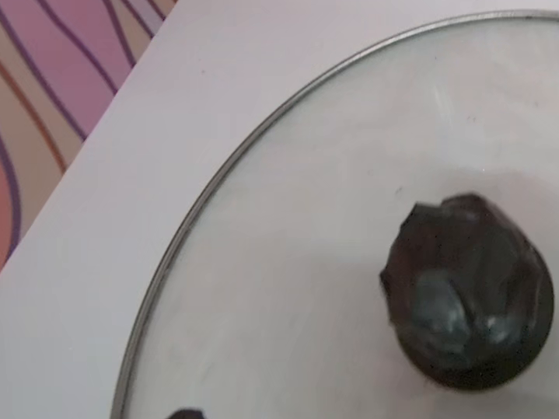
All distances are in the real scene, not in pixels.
The Euclidean distance from pixel (92, 173) to pixel (167, 78) measures 53 mm.
For pixel (396, 406) versus pixel (167, 78), closer to the camera is pixel (396, 406).
Pixel (367, 144) sits 211 mm from the camera.
From the viewpoint of this photo, pixel (146, 108) is 286 mm away.
The depth of pixel (92, 173) is 281 mm.
